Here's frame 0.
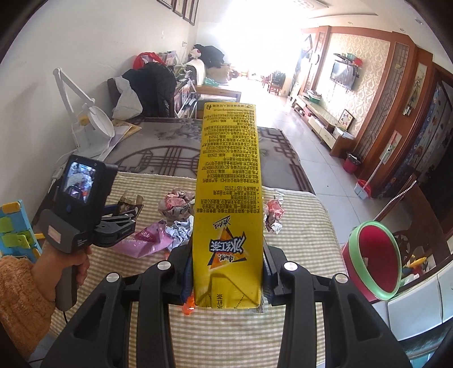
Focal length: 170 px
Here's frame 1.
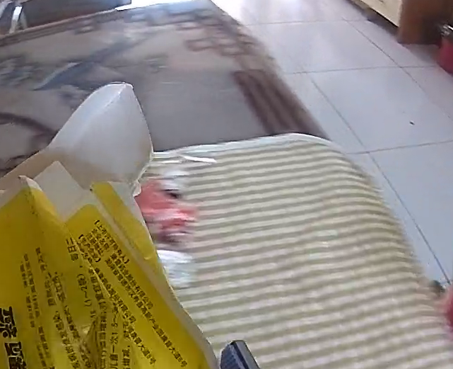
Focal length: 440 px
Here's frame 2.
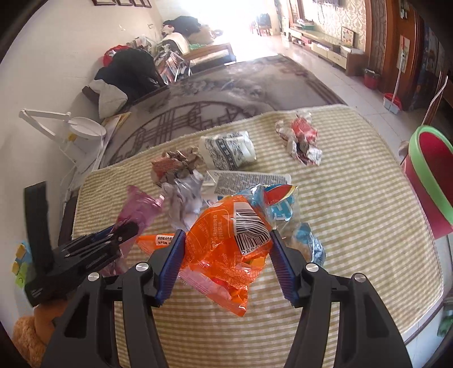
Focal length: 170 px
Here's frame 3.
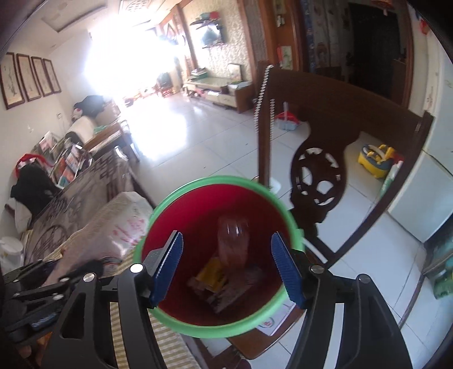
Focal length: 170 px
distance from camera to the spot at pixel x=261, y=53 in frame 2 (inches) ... 92.8
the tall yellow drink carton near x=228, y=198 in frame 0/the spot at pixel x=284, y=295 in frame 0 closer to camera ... spot at pixel x=284, y=295 in frame 0
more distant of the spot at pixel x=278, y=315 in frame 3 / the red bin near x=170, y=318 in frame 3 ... spot at pixel x=278, y=315 in frame 3
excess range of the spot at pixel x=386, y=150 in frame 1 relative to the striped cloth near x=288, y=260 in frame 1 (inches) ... 51.8
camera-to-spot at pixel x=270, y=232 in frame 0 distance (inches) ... 15.2
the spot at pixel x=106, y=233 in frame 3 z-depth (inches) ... 13.1
